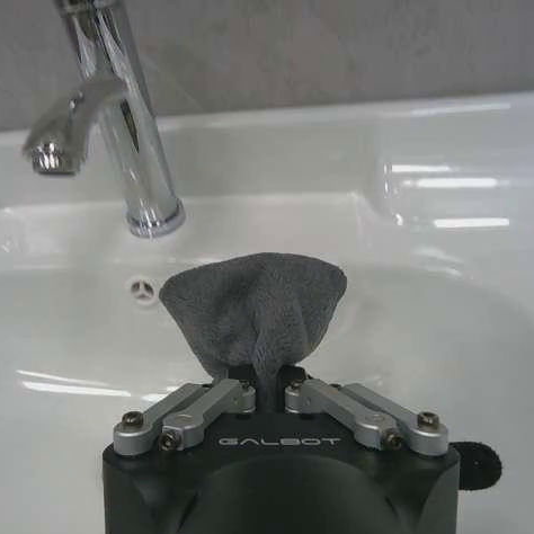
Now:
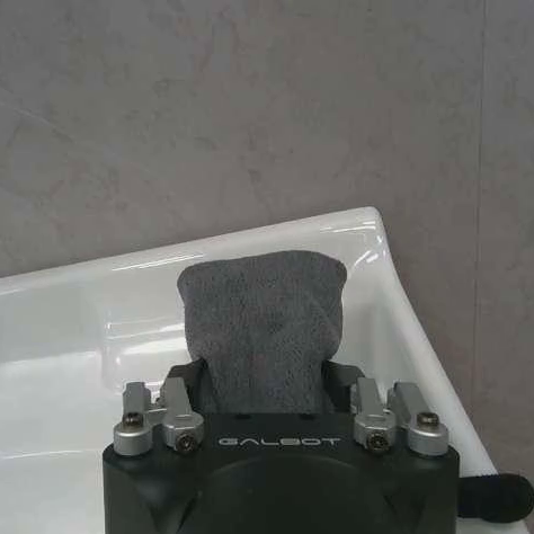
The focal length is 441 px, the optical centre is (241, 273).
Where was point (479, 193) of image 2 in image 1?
out of view
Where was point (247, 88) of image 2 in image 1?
out of view
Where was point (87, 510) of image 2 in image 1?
[394, 310]
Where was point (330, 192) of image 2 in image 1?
out of view
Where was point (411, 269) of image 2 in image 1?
out of view
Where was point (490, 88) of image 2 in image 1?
out of view
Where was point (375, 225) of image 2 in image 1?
out of view
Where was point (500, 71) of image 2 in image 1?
out of view
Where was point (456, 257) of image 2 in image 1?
out of view
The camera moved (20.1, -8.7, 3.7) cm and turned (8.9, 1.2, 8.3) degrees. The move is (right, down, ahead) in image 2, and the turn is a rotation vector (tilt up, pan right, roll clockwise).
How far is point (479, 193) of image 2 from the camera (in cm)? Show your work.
In image 1: out of view, so can't triangulate
Depth ≈ 32.0 cm
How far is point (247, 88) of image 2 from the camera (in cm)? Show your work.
In image 1: out of view, so can't triangulate
Depth ≈ 28.5 cm
